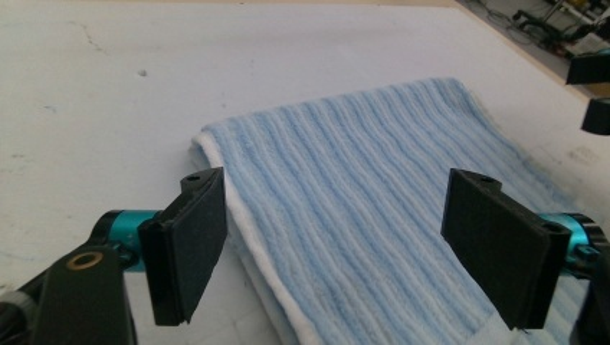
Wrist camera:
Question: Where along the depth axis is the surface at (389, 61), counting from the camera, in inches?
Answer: 13 inches.

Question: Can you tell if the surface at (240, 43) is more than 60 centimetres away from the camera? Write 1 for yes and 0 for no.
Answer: 0

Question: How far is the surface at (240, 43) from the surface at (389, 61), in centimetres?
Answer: 16 centimetres

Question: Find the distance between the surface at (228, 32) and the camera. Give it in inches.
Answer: 11 inches, roughly.

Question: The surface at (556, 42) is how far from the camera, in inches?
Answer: The surface at (556, 42) sits about 108 inches away.

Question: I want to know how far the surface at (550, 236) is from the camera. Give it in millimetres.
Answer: The camera is 65 millimetres from the surface at (550, 236).

